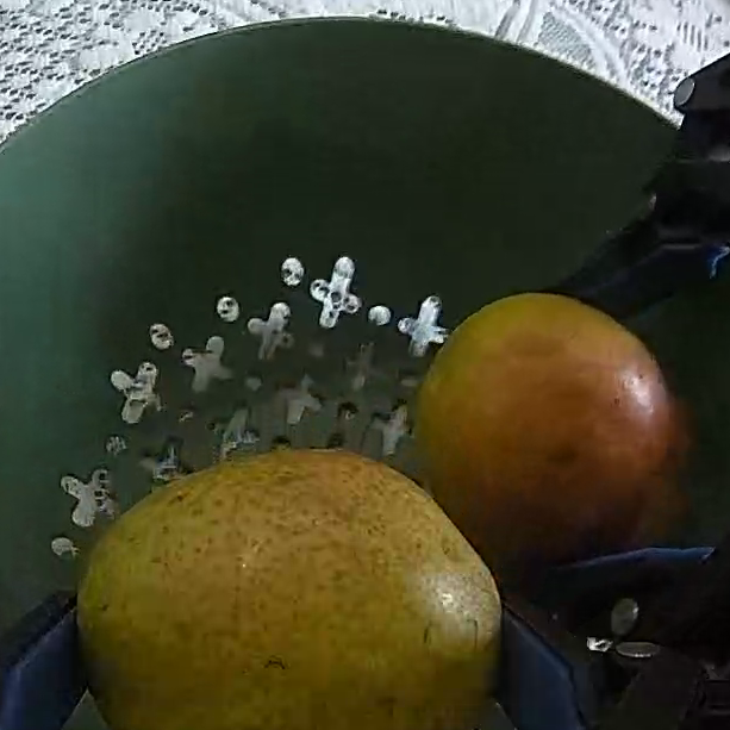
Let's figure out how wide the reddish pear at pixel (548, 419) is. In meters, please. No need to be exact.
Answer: 0.06
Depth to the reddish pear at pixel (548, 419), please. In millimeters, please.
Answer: 171
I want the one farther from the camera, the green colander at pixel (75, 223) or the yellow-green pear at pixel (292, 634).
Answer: green colander
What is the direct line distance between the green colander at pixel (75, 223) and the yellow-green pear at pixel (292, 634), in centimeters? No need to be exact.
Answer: 11
